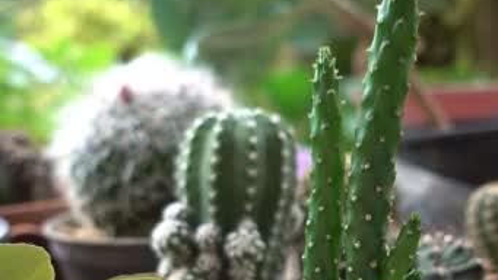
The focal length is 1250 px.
Input: Depth of the spot at pixel (211, 51) from the viewer? Reply in plain English.
Output: About 0.836m.
Input: Please identify which of the spot at pixel (206, 178) and the spot at pixel (219, 5) is nearest the camera. Reply in plain English.
Output: It's the spot at pixel (206, 178).
Input: Looking at this photo, is the grey plastic pot seen at (95, 255) or the spot at pixel (202, 59) farther from where the picture was taken? Reply in plain English.
Output: Looks like the spot at pixel (202, 59).
